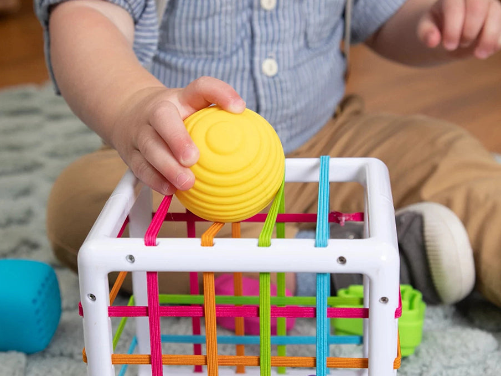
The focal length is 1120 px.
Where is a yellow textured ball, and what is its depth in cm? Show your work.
Location: (232, 165)
Edge pixels: (227, 221), (238, 114)
Apparent size = √((238 − 227)² + (221 − 114)²) = 108 px
True size ≈ 5.0 cm
Distance from the camera = focal length × true size / apparent size = 1120 × 5.0 / 108 = 51.9 cm
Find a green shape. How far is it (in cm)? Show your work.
Location: (404, 322)
Edge pixels: (328, 304), (423, 322)
Apparent size = √((423 − 328)² + (322 − 304)²) = 97 px
True size ≈ 5.9 cm
Distance from the camera = focal length × true size / apparent size = 1120 × 5.9 / 97 = 68.1 cm
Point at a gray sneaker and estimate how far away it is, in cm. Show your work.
Location: (418, 255)
Edge pixels: (297, 274), (471, 251)
Apparent size = √((471 − 297)² + (274 − 251)²) = 176 px
True size ≈ 11.5 cm
Distance from the camera = focal length × true size / apparent size = 1120 × 11.5 / 176 = 73.2 cm
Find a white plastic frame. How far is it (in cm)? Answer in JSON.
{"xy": [244, 261], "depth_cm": 48.5}
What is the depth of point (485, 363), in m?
0.672
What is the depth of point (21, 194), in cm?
97.8
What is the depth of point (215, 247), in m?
0.487
